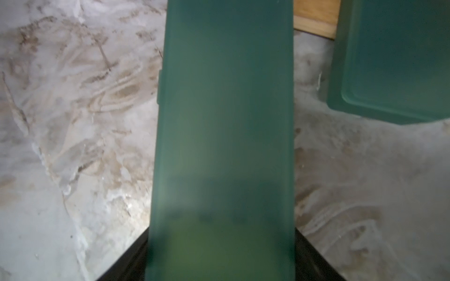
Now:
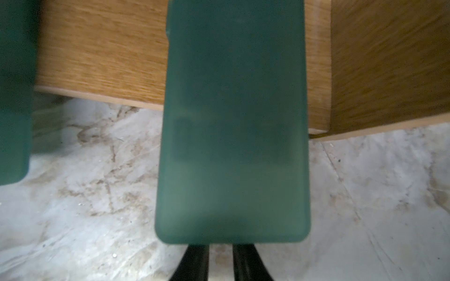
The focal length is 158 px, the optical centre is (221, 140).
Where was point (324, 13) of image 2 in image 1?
out of view
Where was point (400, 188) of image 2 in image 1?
out of view
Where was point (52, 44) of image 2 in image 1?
out of view
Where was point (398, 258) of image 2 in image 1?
out of view
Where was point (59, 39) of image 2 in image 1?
out of view
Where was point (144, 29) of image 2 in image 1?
out of view
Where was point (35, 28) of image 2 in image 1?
out of view
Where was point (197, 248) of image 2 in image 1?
on the gripper
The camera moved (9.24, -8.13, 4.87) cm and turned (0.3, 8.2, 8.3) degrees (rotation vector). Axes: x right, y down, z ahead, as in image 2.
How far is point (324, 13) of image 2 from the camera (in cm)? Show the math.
Same point in image 1: out of view, so can't triangulate
Depth ≈ 11.8 cm
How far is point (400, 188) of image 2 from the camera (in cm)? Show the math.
Same point in image 1: out of view, so can't triangulate
Depth ≈ 13.0 cm
